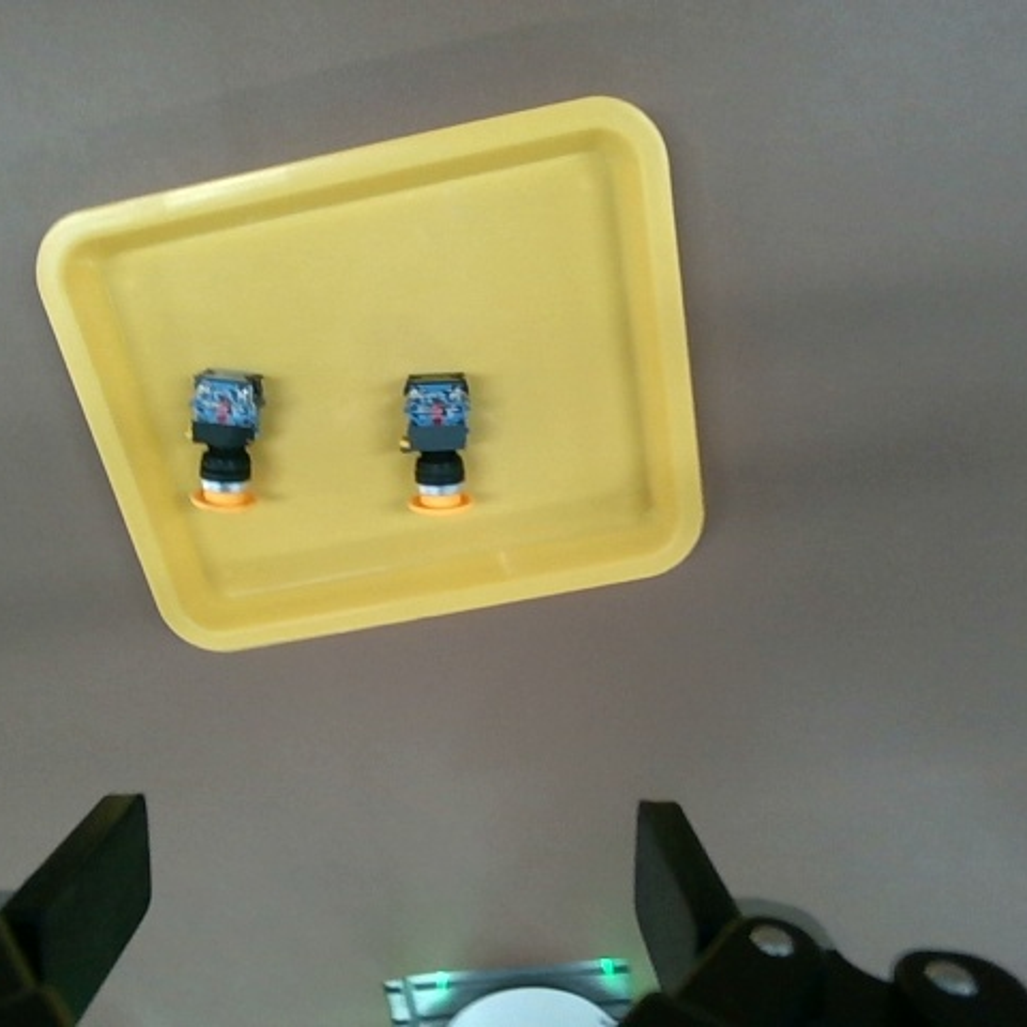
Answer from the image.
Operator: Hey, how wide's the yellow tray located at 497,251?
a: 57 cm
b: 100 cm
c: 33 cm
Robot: c
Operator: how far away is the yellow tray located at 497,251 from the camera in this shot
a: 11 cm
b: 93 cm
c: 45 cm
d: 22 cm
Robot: c
